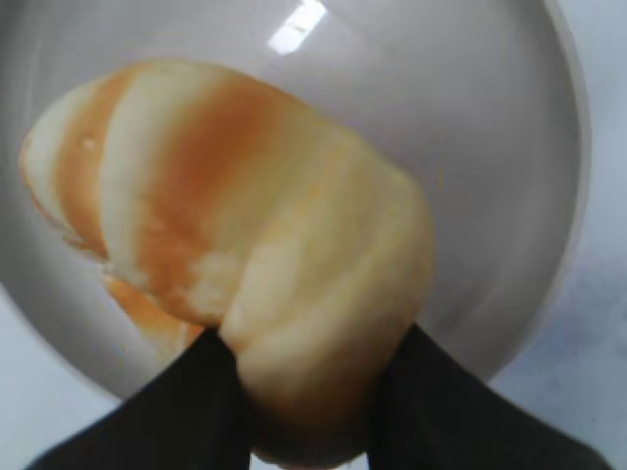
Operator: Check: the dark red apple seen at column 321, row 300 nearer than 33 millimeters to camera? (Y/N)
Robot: no dark red apple visible
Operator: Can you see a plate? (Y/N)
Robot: Y
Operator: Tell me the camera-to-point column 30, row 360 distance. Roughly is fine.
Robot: 236 millimeters
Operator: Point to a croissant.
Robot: column 235, row 235
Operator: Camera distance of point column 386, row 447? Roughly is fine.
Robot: 83 millimeters
